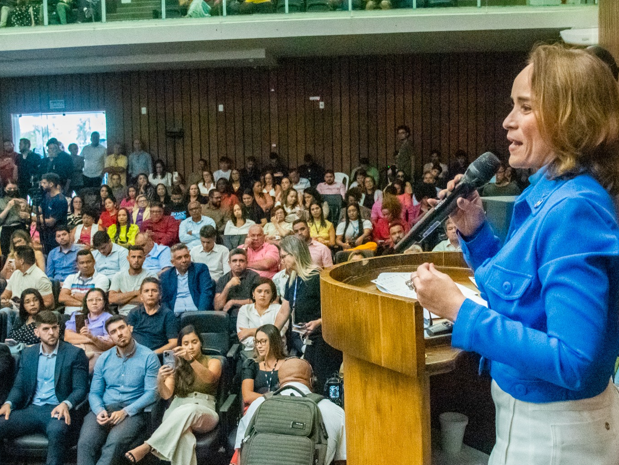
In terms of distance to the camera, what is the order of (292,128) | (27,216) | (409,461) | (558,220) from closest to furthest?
(558,220), (409,461), (27,216), (292,128)

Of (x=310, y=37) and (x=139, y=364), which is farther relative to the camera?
(x=310, y=37)

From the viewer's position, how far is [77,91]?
1121 centimetres

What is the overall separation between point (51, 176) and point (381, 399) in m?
7.12

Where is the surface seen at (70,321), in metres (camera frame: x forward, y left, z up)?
(5.09, 1.83, -0.68)

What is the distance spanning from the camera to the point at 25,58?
30.6ft

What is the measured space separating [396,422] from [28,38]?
338 inches

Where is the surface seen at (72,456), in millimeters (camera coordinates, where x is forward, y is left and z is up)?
(3989, 1426, -1347)

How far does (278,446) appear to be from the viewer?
2857mm

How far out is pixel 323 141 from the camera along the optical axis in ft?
35.3

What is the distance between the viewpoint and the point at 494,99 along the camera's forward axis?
33.9ft

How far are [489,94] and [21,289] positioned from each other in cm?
748

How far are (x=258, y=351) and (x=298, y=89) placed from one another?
24.4 feet

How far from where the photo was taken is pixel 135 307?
15.9 feet

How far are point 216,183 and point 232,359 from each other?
4.41 metres

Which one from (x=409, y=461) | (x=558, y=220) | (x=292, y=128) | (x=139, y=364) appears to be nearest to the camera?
(x=558, y=220)

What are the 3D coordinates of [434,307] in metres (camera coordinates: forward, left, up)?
(1.00, -0.19, -0.11)

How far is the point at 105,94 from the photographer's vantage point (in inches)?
439

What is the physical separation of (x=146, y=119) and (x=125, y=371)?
7744mm

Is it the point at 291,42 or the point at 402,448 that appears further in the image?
the point at 291,42

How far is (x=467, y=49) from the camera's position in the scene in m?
9.57

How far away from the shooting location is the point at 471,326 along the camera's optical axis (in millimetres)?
942

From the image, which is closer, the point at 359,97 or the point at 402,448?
the point at 402,448
